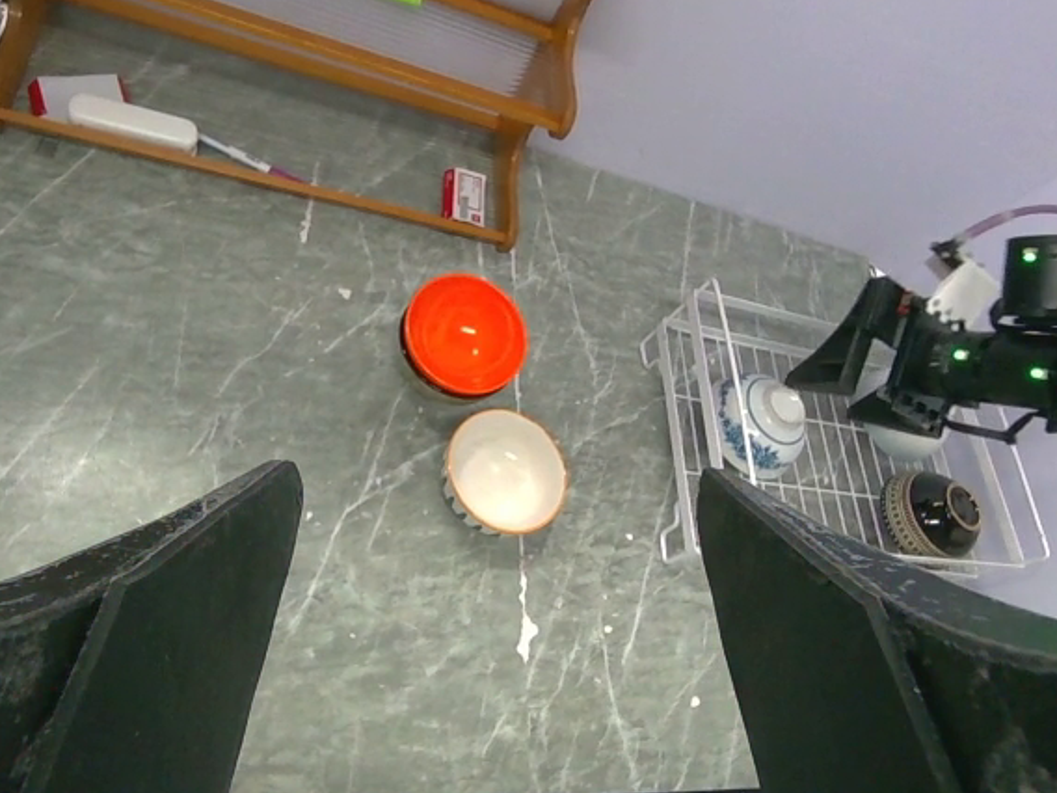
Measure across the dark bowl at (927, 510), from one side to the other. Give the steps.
True size ~ 9.1 cm
Edge pixels: (926, 555), (935, 474)
Size in the image = sqrt((935 - 926)**2 + (555 - 474)**2) = 81 px
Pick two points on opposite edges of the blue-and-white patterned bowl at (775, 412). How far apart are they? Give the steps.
True size ~ 10.6 cm
Edge pixels: (755, 375), (770, 478)
Size in the image = sqrt((770 - 755)**2 + (478 - 375)**2) = 104 px
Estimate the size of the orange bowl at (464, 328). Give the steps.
True size ~ 11.2 cm
Edge pixels: (404, 336), (525, 336)
Size in the image = 525 - 404 = 121 px
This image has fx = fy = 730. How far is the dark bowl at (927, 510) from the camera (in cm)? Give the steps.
Depth = focal length * true size / size in the image = 730 * 9.1 / 81 = 82.0 cm
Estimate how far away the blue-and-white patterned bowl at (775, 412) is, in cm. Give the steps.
Depth = focal length * true size / size in the image = 730 * 10.6 / 104 = 74.4 cm
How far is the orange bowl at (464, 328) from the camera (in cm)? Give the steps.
Depth = focal length * true size / size in the image = 730 * 11.2 / 121 = 67.6 cm
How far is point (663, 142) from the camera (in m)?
0.896
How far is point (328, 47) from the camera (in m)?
0.621
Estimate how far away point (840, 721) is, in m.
0.084
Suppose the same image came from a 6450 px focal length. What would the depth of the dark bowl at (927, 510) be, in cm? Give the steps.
Depth = focal length * true size / size in the image = 6450 * 9.1 / 81 = 724.6 cm
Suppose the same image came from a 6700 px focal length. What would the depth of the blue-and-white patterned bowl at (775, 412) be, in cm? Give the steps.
Depth = focal length * true size / size in the image = 6700 * 10.6 / 104 = 682.9 cm
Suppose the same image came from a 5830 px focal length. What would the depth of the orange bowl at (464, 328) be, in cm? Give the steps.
Depth = focal length * true size / size in the image = 5830 * 11.2 / 121 = 539.6 cm
